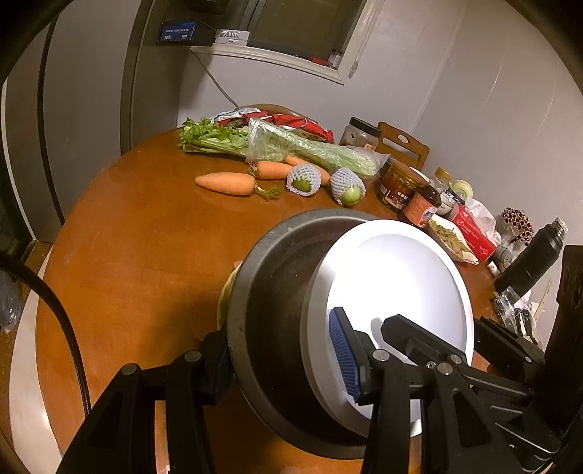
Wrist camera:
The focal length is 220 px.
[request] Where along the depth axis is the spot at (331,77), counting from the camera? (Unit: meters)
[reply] The spot at (331,77) appears at a camera distance of 0.990m.
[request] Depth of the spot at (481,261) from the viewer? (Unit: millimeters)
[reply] The spot at (481,261) sits 492mm from the camera.
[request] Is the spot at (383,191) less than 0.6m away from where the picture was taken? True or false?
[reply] true
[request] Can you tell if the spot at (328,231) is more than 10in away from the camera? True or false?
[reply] false
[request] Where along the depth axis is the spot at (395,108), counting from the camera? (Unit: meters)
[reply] The spot at (395,108) sits 1.132m from the camera.
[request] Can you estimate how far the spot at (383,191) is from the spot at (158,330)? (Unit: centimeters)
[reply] From the spot at (158,330) to the spot at (383,191) it is 49.3cm.
